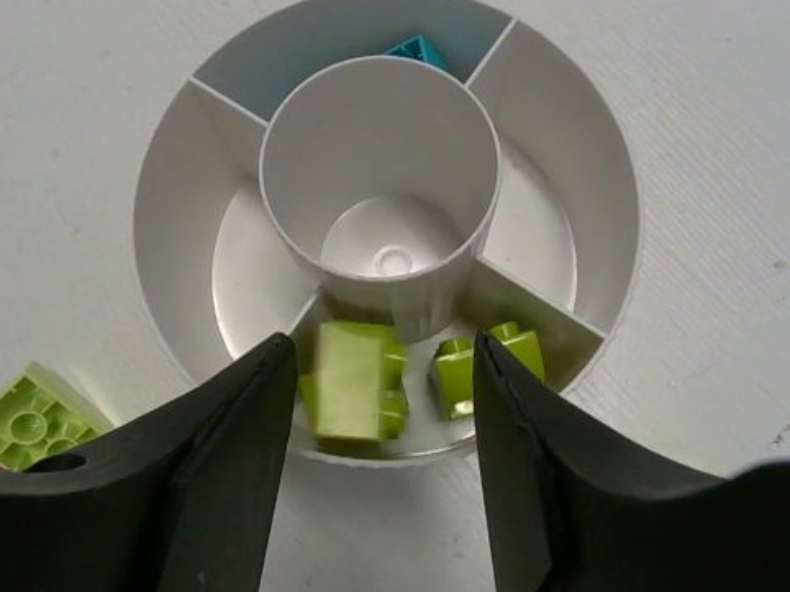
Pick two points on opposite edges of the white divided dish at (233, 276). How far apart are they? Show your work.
Physical size ≈ 14.8 cm
Edge pixels: (167, 343), (602, 101)
Size in the image = √((602 − 167)² + (343 − 101)²) = 498 px
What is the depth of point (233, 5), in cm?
31.4
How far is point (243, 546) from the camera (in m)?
0.104
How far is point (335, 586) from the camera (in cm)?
24.4
